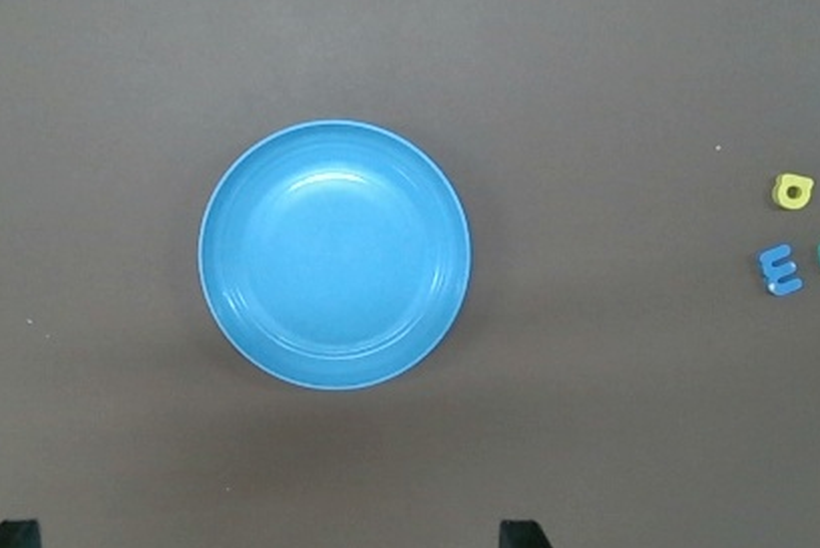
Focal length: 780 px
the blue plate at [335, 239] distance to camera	57.7 centimeters.
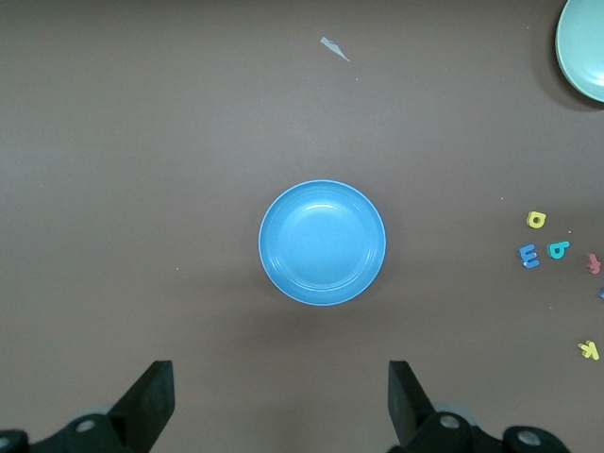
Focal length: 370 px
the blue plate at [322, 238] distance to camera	58.2 centimeters.
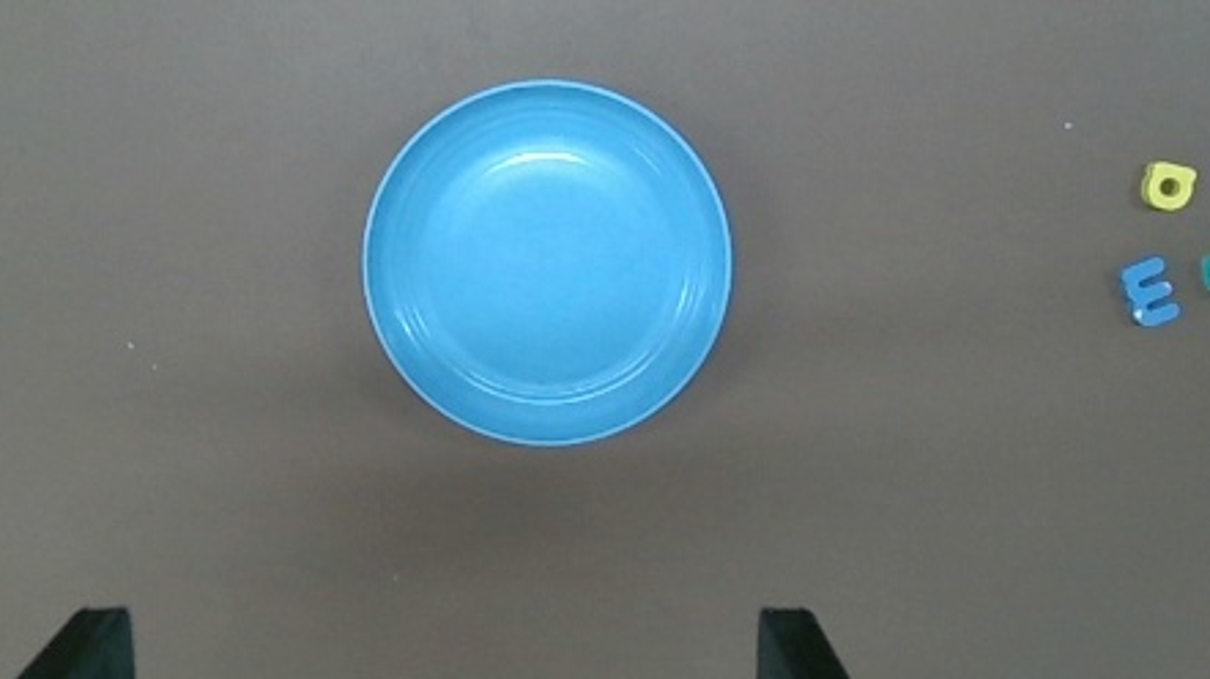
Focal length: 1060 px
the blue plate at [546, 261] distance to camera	58.2 centimeters.
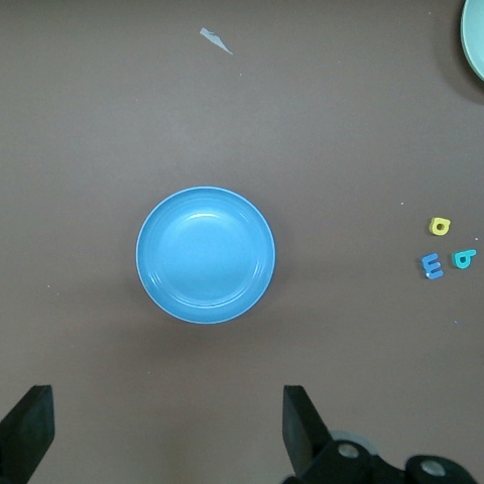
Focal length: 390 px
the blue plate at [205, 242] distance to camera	56.7 centimeters.
